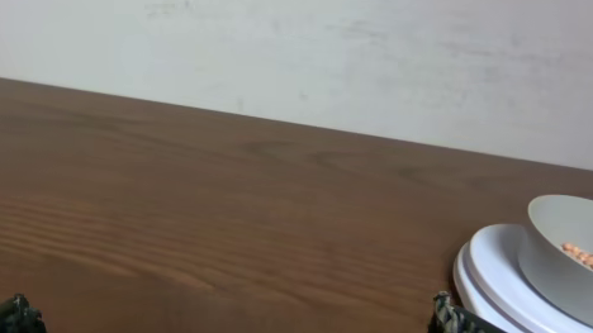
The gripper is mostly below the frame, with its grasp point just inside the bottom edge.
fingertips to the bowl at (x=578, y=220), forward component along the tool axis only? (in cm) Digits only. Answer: 21.8
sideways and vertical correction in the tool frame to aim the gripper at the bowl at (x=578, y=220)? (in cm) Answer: 28.1 to the right and 10.5 down
